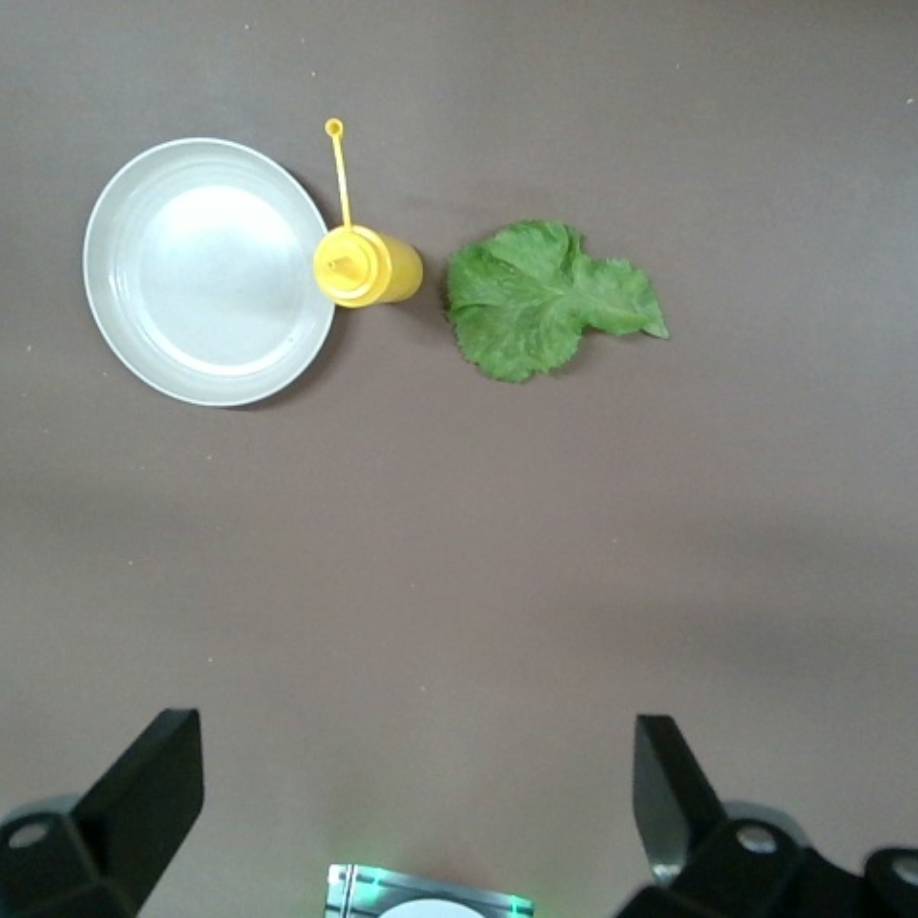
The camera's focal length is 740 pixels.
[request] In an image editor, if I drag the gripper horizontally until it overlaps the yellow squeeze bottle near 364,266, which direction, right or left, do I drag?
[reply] left
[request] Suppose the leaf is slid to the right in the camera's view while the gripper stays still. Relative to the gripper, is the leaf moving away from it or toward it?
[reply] away from it
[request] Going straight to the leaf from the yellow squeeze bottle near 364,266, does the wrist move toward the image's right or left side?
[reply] right
